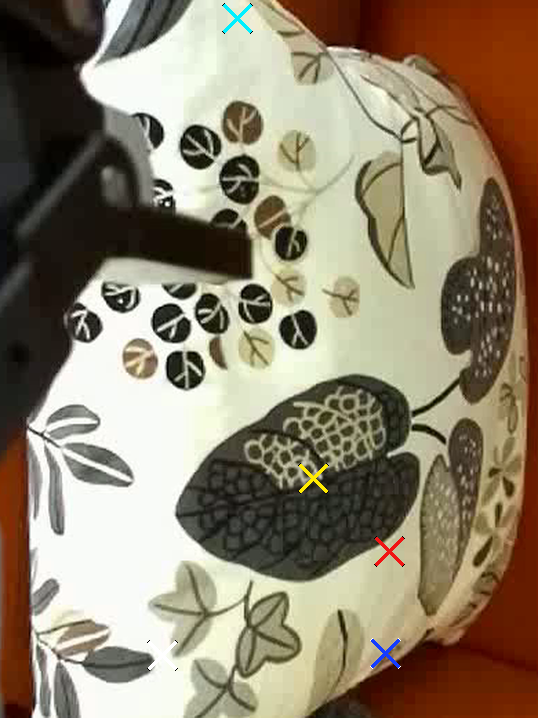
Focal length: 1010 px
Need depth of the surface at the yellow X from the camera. 53.3 cm
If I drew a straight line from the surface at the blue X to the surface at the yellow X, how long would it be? 13.2 cm
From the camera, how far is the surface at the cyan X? 49.3 cm
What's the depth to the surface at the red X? 56.4 cm
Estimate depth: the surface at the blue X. 59.1 cm
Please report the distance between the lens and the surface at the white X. 51.6 cm
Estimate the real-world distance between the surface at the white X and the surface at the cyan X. 31.7 cm
